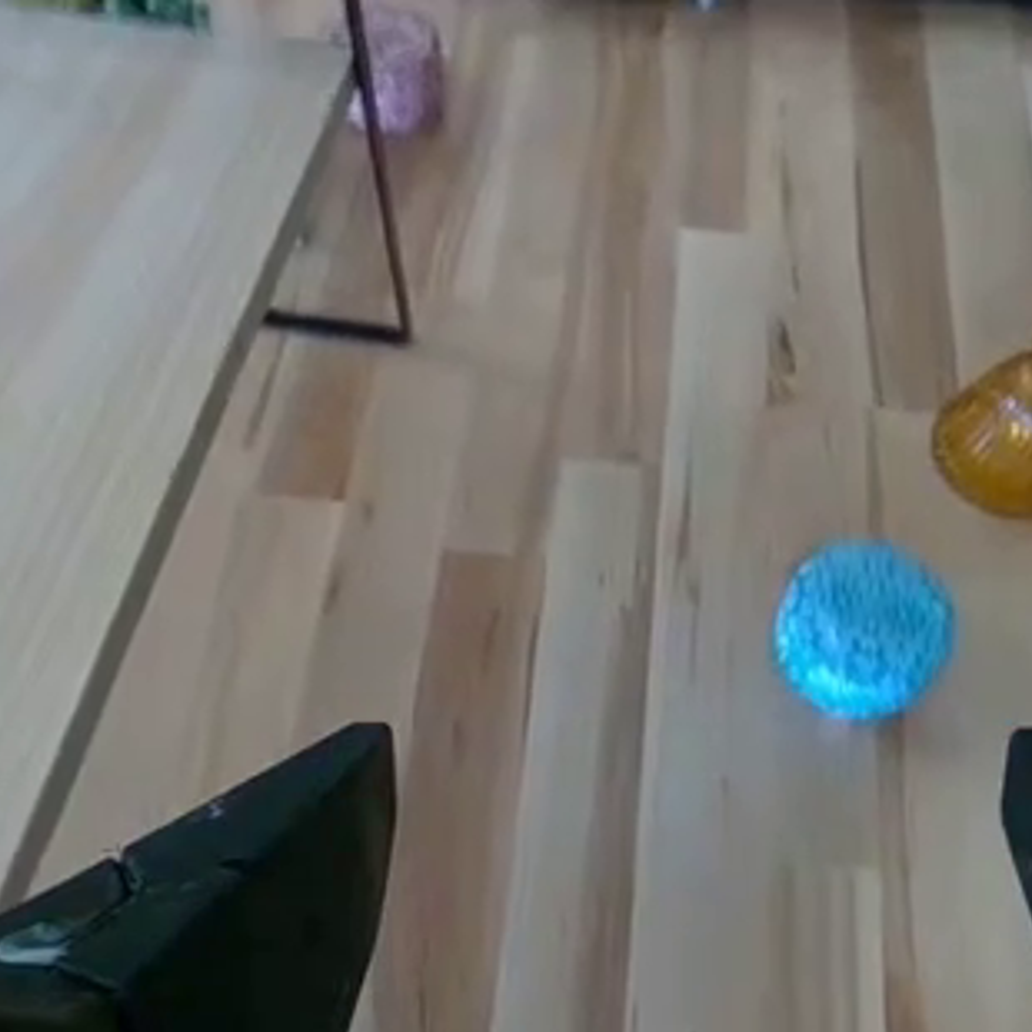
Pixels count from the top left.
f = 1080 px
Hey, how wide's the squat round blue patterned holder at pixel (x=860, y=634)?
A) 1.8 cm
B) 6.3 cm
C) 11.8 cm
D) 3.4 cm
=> B)
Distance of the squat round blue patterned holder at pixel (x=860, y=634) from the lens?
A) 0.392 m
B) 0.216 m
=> A)
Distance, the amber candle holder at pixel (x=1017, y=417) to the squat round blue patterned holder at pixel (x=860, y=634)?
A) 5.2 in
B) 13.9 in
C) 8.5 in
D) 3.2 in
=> A)
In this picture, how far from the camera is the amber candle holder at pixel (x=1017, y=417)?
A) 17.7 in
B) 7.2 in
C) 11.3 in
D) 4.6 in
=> A)
